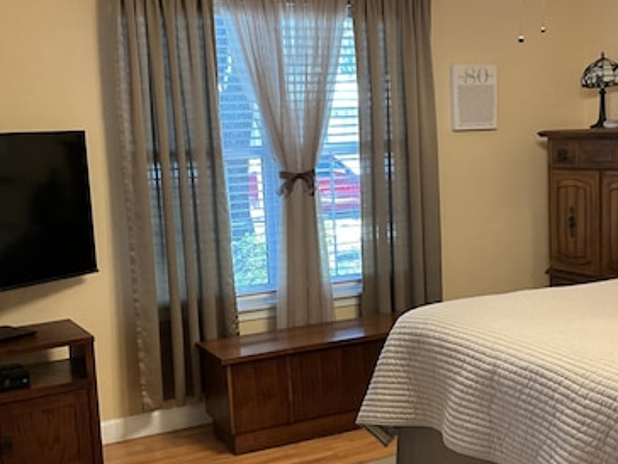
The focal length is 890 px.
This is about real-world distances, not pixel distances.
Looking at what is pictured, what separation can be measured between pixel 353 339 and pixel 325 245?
615 mm

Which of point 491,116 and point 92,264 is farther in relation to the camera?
point 491,116

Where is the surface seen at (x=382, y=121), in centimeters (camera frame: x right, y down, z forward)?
(38, -57, 463)

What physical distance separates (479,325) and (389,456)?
1.18 metres

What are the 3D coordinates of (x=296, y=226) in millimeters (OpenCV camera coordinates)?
(-61, -24, 4513)

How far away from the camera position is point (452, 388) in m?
2.89

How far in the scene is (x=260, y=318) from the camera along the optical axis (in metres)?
4.60

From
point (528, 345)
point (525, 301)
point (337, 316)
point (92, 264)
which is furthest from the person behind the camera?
point (337, 316)

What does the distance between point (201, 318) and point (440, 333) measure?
1.66m

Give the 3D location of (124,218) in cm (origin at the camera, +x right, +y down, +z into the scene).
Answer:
(-85, -6, 425)

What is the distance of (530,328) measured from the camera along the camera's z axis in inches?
111

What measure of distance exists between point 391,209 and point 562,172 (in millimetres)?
1002

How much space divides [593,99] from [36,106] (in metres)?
3.12

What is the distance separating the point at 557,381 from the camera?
244 centimetres

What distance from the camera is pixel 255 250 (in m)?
4.59

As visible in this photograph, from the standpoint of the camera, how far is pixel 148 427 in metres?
4.42

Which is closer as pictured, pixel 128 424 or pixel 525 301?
pixel 525 301

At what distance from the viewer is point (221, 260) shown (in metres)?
4.36

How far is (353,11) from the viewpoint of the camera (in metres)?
4.56

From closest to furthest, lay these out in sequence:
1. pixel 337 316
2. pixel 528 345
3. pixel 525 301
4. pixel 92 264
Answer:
pixel 528 345 < pixel 525 301 < pixel 92 264 < pixel 337 316

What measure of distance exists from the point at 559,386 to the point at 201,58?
2502mm

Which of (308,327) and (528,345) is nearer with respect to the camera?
(528,345)

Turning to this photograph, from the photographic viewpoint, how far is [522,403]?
2565mm
